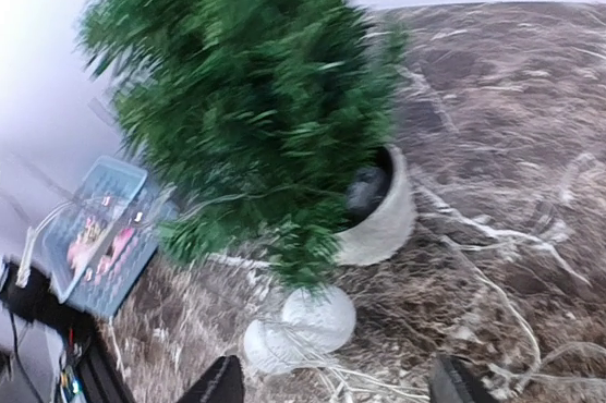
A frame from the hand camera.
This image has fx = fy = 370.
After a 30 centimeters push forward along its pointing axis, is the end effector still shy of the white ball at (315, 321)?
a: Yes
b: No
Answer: b: No
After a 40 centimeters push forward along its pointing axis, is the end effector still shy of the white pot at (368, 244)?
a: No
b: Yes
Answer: a: No
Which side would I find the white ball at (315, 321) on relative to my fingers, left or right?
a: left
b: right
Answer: a: left
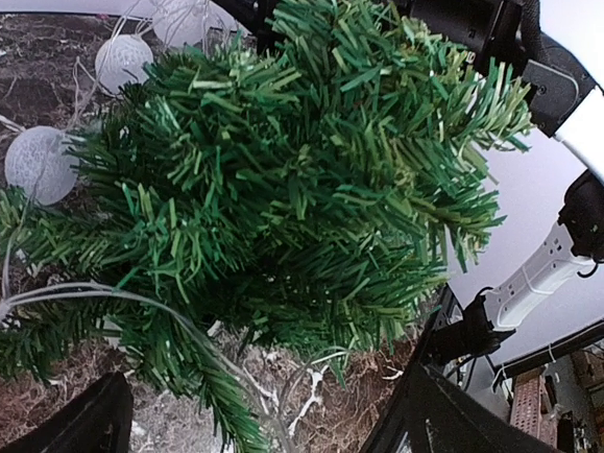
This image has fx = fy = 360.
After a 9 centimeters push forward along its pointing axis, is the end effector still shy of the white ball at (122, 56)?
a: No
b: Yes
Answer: b: Yes
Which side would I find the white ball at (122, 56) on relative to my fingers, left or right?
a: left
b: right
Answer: a: left
